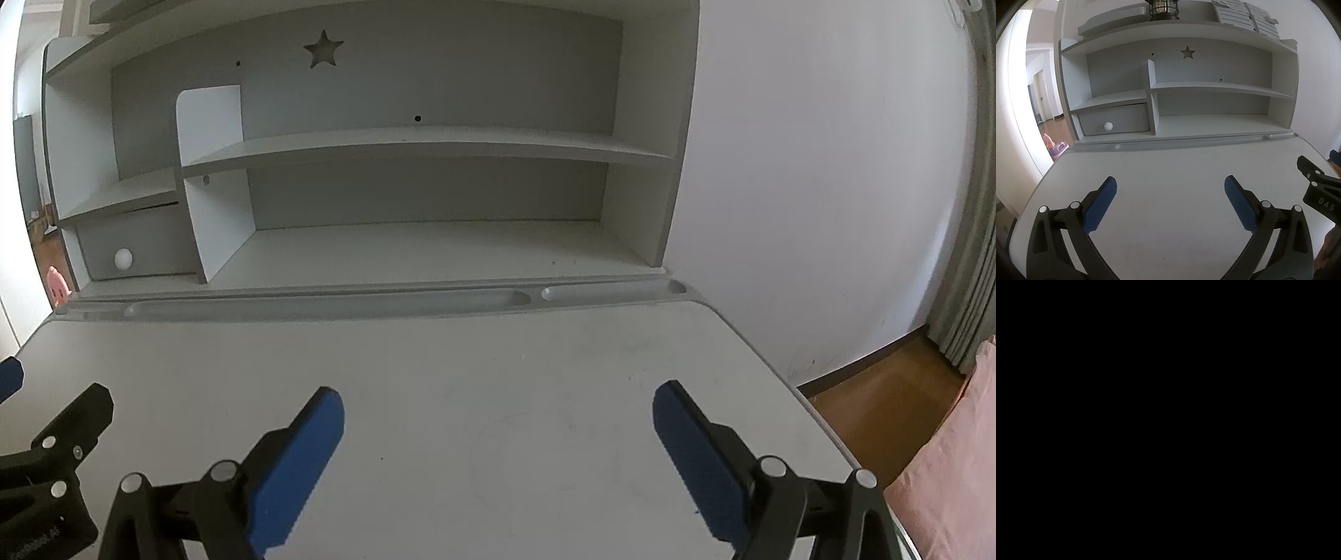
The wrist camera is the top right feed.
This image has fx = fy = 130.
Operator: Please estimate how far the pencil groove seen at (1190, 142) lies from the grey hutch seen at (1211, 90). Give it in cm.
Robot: Straight line: 13.7 cm.
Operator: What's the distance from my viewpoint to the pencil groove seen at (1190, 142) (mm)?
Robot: The pencil groove seen at (1190, 142) sits about 317 mm away.
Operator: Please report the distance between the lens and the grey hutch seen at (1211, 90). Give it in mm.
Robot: Estimated at 296 mm.
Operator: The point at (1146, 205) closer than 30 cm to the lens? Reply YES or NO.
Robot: YES
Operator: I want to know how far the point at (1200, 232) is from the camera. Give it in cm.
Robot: 13.6 cm, roughly.
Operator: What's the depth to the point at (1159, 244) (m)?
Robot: 0.125 m, roughly.
